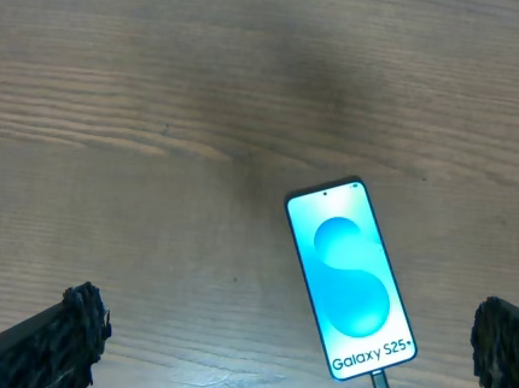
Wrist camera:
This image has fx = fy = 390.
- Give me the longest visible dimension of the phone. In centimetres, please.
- 16.2cm
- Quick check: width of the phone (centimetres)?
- 7.4cm
